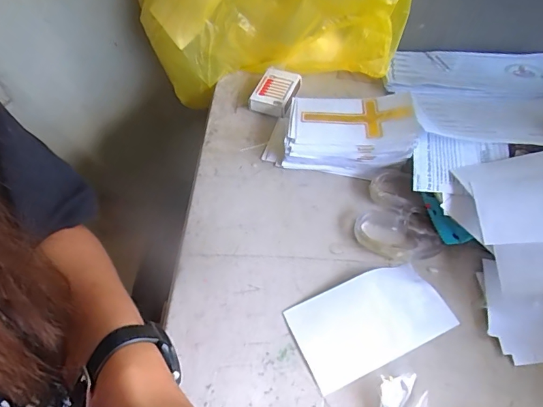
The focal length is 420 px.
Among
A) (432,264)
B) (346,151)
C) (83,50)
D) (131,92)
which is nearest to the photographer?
(432,264)

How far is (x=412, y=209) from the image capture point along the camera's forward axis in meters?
0.341

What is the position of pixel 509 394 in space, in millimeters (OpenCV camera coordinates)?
(151, 121, 267)

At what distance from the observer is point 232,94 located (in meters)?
0.448

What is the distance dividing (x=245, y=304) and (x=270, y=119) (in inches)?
7.74

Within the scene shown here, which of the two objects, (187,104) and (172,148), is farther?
(172,148)

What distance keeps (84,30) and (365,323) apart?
1.726 feet

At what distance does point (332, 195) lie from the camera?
367 mm

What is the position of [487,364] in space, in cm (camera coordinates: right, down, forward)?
(14.2, 10.6, 27.7)

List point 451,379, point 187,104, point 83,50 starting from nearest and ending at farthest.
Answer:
1. point 451,379
2. point 187,104
3. point 83,50

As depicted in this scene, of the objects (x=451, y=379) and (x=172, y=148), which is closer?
(x=451, y=379)

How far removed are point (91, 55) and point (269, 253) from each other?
44.5 centimetres

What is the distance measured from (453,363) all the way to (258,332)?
0.427 feet

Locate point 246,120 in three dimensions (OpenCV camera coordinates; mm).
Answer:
(-25, -84, 424)

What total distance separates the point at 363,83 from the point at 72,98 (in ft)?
1.457

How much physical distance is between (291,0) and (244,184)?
7.05 inches

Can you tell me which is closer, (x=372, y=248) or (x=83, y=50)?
(x=372, y=248)

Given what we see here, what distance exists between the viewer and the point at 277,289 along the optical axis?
312 mm

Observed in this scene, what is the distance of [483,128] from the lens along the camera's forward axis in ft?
1.198

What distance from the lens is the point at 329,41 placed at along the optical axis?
0.441m

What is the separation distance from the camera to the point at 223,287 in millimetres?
314

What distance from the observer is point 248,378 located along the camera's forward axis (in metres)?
0.275

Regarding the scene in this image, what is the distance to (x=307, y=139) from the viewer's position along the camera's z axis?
1.212 ft
